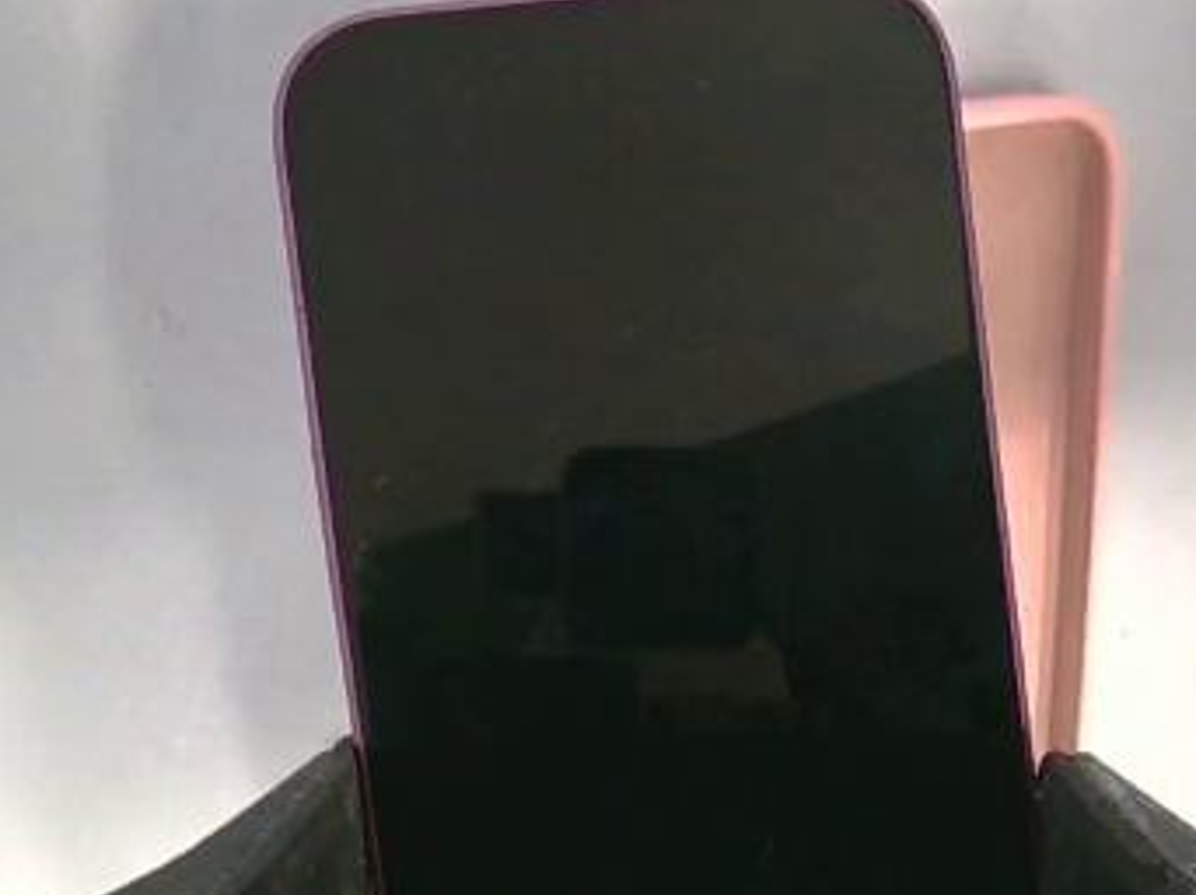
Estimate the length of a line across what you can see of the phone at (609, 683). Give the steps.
Actual span ≈ 7.0 cm
Edge pixels: (355, 713), (1012, 637)
Apparent span = √((1012 - 355)² + (713 - 637)²) = 661 px
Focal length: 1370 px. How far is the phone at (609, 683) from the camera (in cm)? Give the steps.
Distance from the camera = focal length × actual span / apparent span = 1370 × 7.0 / 661 = 14.5 cm
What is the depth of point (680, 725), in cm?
14.5
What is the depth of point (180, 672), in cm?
18.6
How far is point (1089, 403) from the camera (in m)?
0.236
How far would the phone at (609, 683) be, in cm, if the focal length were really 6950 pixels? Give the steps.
Distance from the camera = focal length × actual span / apparent span = 6950 × 7.0 / 661 = 73.6 cm
